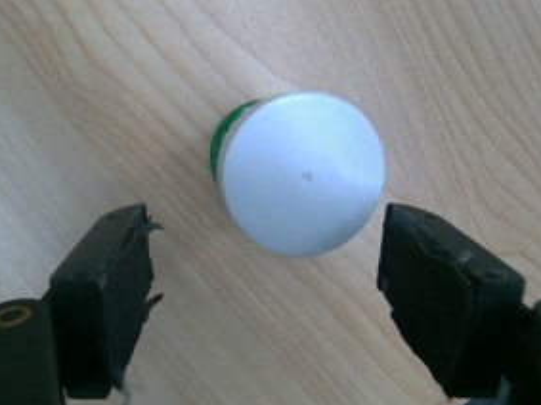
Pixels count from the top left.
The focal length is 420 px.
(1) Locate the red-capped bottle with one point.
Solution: not in frame
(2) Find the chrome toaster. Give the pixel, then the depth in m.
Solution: not visible
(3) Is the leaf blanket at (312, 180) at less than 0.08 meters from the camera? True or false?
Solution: leaf blanket not visible
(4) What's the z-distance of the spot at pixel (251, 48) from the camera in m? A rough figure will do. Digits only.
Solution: 0.14
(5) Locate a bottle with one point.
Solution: (301, 174)
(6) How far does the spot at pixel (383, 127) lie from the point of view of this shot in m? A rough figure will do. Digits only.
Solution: 0.16
